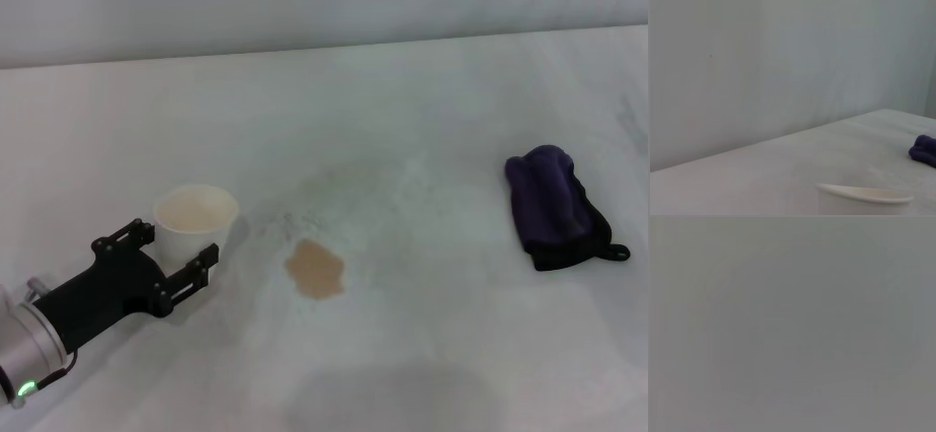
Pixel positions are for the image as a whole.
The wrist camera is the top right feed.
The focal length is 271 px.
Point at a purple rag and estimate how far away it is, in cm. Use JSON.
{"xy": [923, 150], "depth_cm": 49.1}
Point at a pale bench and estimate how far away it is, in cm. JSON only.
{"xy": [784, 175], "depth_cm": 41.6}
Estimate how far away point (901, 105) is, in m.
1.020
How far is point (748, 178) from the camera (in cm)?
40.0
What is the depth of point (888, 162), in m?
0.485
